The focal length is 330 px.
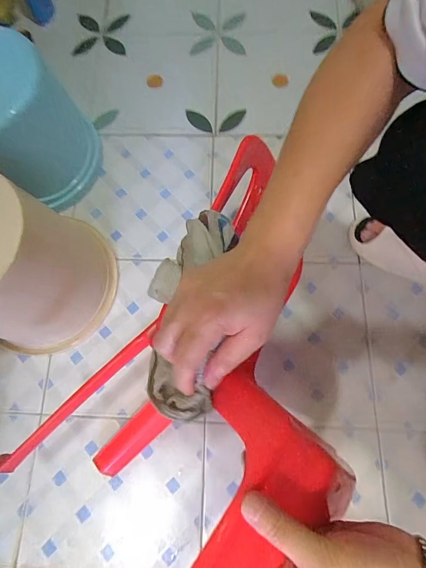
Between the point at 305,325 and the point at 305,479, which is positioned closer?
the point at 305,479

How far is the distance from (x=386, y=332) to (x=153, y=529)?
1.749 ft

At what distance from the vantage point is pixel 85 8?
101.6cm

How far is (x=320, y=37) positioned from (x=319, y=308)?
673 mm

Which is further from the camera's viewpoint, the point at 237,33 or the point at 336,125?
the point at 237,33

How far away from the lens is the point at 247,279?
0.258 m

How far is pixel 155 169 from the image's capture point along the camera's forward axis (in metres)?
0.707

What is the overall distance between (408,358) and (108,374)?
0.538m

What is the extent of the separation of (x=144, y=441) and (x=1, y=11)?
1082 mm

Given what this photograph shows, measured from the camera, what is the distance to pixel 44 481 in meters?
0.575

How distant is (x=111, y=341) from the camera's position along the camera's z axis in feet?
2.072

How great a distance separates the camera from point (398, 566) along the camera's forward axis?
0.223 meters

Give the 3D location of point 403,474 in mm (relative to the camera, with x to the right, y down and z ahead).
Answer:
(317, 317, 580)

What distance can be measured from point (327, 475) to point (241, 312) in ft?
0.501

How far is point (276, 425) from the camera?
28.6 centimetres

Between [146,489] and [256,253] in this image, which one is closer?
[256,253]

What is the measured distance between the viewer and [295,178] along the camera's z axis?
0.910 feet

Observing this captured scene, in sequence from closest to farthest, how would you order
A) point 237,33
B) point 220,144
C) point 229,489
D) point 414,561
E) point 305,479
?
point 414,561 < point 305,479 < point 229,489 < point 220,144 < point 237,33

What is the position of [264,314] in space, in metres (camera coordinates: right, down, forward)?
(0.041, 0.023, 0.264)

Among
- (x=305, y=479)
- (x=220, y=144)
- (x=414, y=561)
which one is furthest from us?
(x=220, y=144)

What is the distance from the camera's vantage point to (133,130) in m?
0.740

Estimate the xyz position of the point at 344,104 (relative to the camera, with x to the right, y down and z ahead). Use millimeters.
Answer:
(113, -156, 277)

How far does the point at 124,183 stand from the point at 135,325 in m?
0.313
